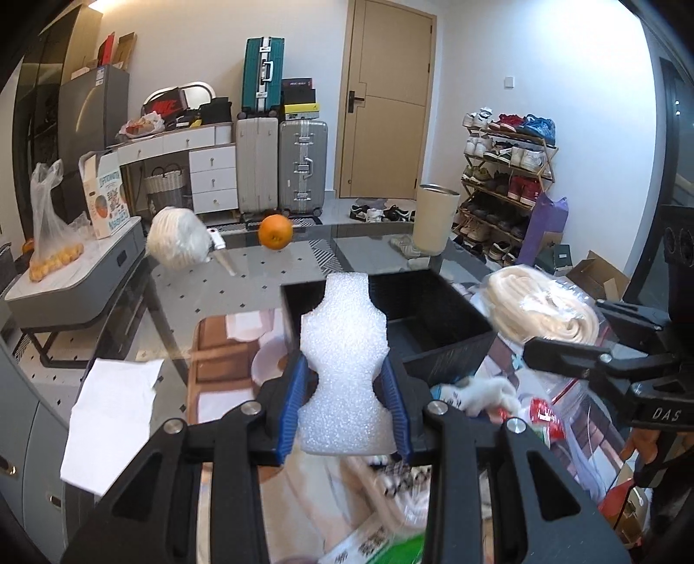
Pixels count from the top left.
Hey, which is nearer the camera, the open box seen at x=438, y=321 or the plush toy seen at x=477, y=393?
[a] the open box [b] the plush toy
[b] the plush toy
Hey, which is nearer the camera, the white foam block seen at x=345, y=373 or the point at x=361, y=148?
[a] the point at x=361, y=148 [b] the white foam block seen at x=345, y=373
[b] the white foam block seen at x=345, y=373
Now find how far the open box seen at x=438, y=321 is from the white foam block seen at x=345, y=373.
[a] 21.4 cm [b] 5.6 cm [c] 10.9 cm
[a] 21.4 cm
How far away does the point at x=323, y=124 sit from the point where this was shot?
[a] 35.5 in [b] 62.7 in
[b] 62.7 in
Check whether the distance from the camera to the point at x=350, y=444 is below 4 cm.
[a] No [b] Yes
[a] No
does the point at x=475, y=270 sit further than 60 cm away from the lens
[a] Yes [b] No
[b] No
